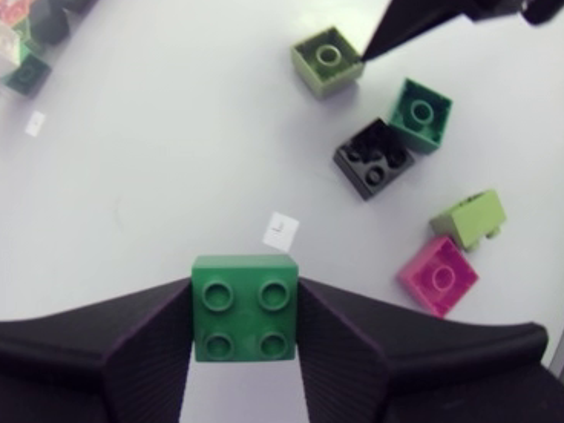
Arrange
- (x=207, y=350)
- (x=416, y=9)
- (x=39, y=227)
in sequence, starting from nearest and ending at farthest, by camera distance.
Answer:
(x=207, y=350) → (x=416, y=9) → (x=39, y=227)

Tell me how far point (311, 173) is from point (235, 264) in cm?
10.9

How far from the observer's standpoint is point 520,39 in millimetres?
200

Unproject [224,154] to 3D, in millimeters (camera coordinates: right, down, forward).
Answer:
(-33, -33, 198)

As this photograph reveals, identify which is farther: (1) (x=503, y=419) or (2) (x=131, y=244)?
(2) (x=131, y=244)

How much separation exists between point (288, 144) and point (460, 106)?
115 mm

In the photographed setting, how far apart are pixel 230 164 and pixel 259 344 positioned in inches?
4.92

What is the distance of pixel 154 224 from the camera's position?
0.638 feet

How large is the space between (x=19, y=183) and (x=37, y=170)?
2.1cm

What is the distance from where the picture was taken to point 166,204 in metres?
0.196

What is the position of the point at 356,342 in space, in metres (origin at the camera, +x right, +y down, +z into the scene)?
(0.013, 0.023, 0.057)

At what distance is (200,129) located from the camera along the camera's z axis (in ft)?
0.656

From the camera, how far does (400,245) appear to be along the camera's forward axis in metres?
0.188

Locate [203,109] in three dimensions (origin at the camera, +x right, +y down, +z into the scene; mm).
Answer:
(-47, -62, 201)

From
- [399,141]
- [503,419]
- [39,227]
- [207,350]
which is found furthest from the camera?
[39,227]

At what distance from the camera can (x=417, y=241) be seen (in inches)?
7.42

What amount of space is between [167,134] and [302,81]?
0.089m

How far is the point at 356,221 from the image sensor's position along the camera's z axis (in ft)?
0.626

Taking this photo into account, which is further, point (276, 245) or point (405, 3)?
point (276, 245)

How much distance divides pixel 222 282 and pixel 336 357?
0.127 ft

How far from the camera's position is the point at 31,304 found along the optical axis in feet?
0.628

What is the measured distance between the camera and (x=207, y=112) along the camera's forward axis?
20.1 centimetres

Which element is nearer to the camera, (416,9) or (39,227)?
(416,9)
